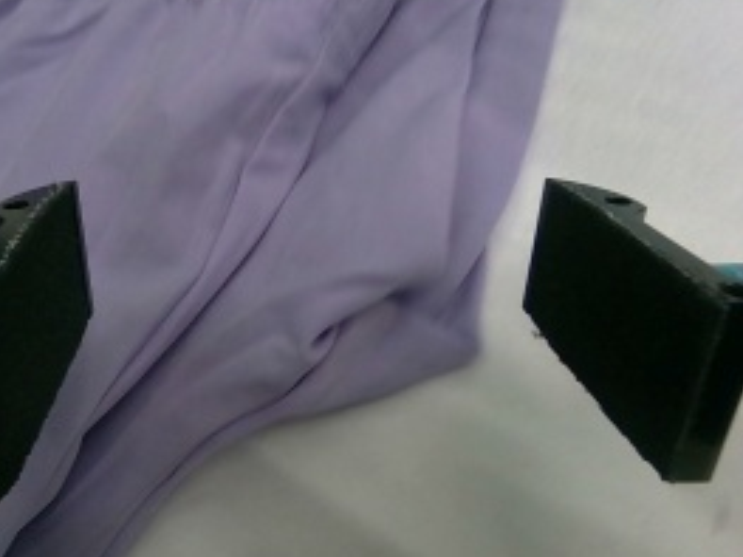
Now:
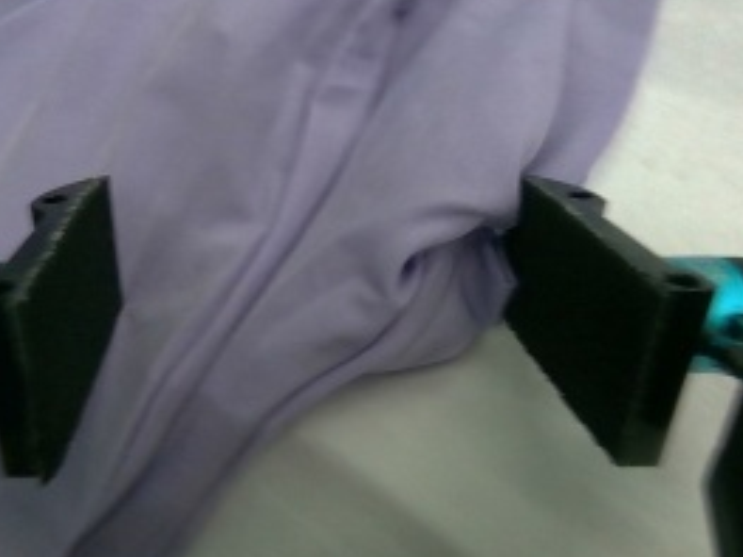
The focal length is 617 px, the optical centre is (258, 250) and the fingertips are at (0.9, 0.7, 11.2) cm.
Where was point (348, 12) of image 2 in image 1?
[277, 98]
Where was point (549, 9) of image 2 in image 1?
[447, 109]
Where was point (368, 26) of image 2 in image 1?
[294, 110]
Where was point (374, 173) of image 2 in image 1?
[300, 236]
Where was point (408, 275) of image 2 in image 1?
[323, 338]
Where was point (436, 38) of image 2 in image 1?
[355, 125]
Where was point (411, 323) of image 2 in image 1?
[326, 376]
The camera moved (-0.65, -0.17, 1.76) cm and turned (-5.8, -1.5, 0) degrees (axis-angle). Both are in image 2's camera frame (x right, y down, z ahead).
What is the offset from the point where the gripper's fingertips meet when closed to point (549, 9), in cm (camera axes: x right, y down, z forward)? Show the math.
In image 1: (447, 109)
Lens distortion: small
With the camera's turn undone = (447, 109) rotated by (5.8, 1.5, 0) degrees = (471, 40)
Disparity in x = 471 - 549 = -78 px
Pixels from centre = 471 - 258 = 213 px
Depth = (focal length × move right - pixels from centre × move ahead) / disparity = (617 × (-0.65) - 213 × 1.76) / (-78) = (-401.05 - 374.88) / (-78) = -775.93 / (-78) = 9.9 cm
Right of the camera = (x - centre x) × depth / focal length = (549 - 258) × 9.9 / 617 = 4.7 cm
Down from the camera = (y - centre y) × depth / focal length = (9 - 250) × 9.9 / 617 = -3.9 cm
From the fingertips = (right, down, depth) - fingertips = (4.7, -3.9, 9.9) - (0.9, 0.7, 11.2) = (3.8, -4.6, -1.3) cm
Would closing now pinch that exact spot? no
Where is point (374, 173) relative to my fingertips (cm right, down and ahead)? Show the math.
In image 1: (300, 236)
Lens distortion: small
With the camera's turn undone = (300, 236) rotated by (5.8, 1.5, 0) degrees = (317, 173)
Disparity in x = 317 - 374 = -57 px
Pixels from centre = 317 - 258 = 59 px
Depth = (focal length × move right - pixels from centre × move ahead) / disparity = (617 × (-0.65) - 59 × 1.76) / (-57) = (-401.05 - 103.84) / (-57) = -504.89 / (-57) = 8.9 cm
Right of the camera = (x - centre x) × depth / focal length = (374 - 258) × 8.9 / 617 = 1.7 cm
Down from the camera = (y - centre y) × depth / focal length = (173 - 250) × 8.9 / 617 = -1.1 cm
From the fingertips = (right, down, depth) - fingertips = (1.7, -1.1, 8.9) - (0.9, 0.7, 11.2) = (0.8, -1.8, -2.3) cm
Would closing now pinch that exact spot? no
